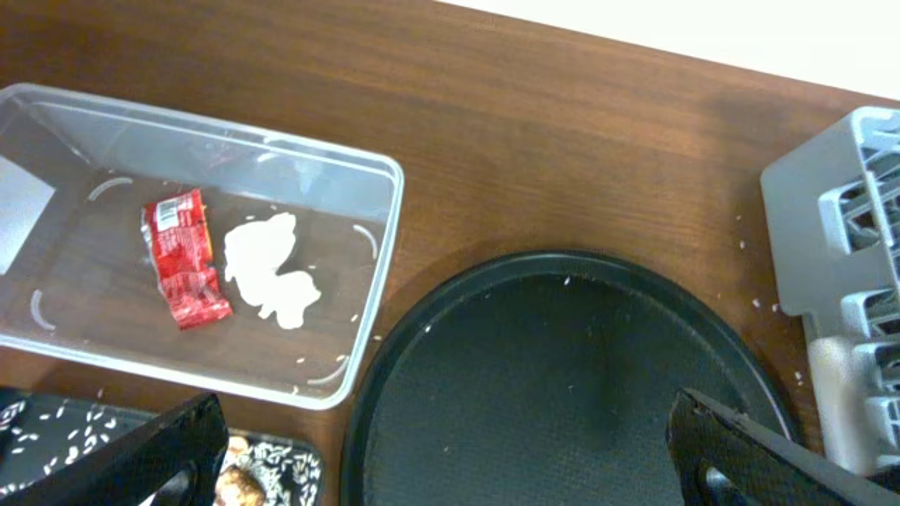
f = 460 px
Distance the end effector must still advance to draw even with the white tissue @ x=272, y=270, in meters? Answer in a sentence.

The axial distance from the jaws to the white tissue @ x=272, y=270 is 0.267 meters.

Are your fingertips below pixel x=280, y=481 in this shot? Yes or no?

No.

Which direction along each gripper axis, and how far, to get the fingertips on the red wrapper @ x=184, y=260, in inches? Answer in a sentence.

In the end effector's own frame, reaching the red wrapper @ x=184, y=260 takes a move of 8.9 inches to the left, 4.0 inches down and 10.7 inches forward.

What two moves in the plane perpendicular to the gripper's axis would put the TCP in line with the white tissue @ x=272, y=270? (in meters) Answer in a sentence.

The sideways and vertical offset from the gripper's axis to the white tissue @ x=272, y=270 is 0.150 meters to the left and 0.109 meters down.

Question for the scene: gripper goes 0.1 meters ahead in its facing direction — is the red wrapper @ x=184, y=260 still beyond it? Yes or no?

Yes.

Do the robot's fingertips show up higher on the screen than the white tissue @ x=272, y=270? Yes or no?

No.

